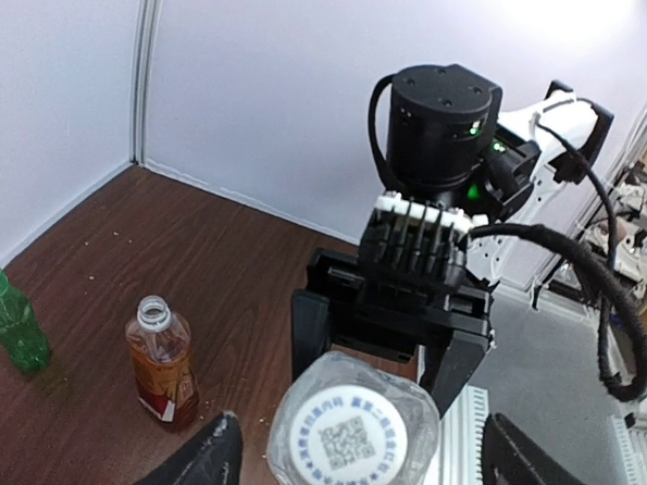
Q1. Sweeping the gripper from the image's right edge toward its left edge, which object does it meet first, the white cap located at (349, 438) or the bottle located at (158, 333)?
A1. the white cap

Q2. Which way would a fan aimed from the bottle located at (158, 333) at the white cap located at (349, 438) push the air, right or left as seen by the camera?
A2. right

